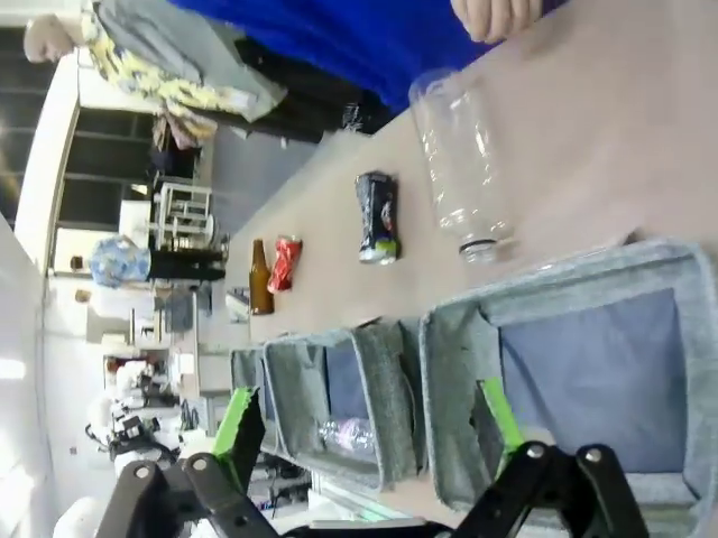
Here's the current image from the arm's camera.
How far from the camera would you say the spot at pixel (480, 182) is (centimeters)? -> 43 cm
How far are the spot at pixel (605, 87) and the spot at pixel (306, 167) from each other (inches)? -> 105 in
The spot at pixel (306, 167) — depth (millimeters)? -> 2850 mm
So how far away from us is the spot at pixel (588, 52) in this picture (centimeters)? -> 33 cm
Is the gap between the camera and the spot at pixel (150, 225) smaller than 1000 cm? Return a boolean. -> True
